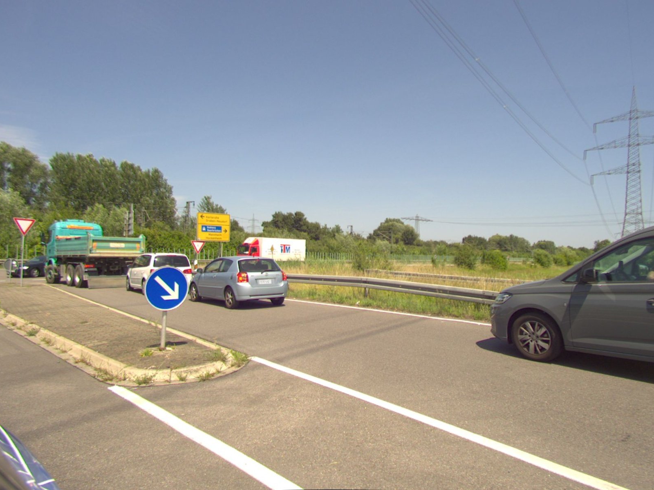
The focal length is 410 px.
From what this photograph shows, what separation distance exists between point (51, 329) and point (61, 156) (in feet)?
276

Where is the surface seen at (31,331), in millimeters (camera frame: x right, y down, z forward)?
(-5440, 1553, 7661)

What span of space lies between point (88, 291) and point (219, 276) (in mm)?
10181

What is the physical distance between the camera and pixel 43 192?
73.5 meters

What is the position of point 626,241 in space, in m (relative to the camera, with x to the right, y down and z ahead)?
(3.50, -0.04, 4.67)

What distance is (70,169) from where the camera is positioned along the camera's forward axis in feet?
244

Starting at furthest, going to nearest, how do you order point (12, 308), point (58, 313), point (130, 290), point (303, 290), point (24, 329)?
point (130, 290)
point (303, 290)
point (12, 308)
point (58, 313)
point (24, 329)

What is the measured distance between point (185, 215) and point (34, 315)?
51.1 m

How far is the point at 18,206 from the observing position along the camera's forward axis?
1505 inches

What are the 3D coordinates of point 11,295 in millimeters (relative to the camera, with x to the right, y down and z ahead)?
(-11652, 1791, 15349)

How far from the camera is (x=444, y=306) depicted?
386 inches

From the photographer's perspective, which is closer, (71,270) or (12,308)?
(12,308)

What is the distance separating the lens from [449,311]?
9.64m

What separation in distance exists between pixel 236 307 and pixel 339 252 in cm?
6500

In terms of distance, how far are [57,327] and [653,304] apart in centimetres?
956

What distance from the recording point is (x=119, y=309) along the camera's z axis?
11778 mm

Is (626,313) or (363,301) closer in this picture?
(626,313)

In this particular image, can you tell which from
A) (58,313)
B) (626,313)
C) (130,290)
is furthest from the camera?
(130,290)

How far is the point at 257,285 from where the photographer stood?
436 inches

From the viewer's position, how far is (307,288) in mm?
17017

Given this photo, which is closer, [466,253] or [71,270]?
[71,270]

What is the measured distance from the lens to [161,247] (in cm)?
4878

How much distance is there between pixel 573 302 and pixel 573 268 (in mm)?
429
